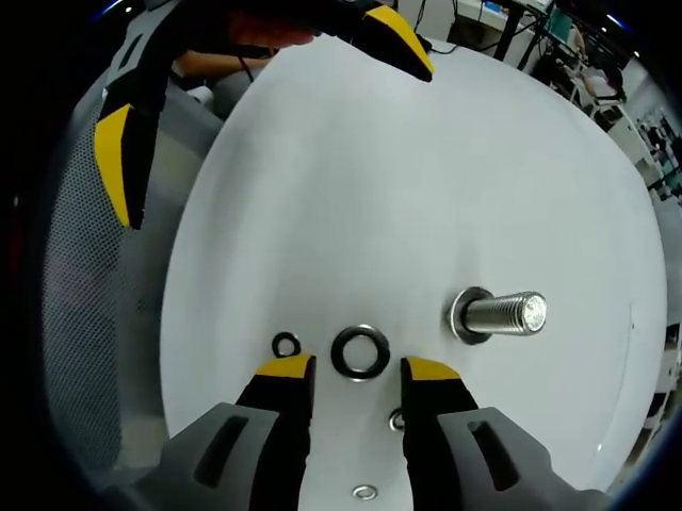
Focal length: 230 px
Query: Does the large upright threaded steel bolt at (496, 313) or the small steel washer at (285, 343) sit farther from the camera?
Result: small steel washer
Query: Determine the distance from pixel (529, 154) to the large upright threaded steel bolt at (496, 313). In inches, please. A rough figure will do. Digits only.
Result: 8
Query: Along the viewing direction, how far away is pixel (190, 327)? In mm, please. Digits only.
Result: 133
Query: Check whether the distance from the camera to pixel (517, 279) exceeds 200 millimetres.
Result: no
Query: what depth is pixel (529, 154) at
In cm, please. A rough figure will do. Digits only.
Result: 16
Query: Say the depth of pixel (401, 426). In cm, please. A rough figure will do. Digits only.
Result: 11
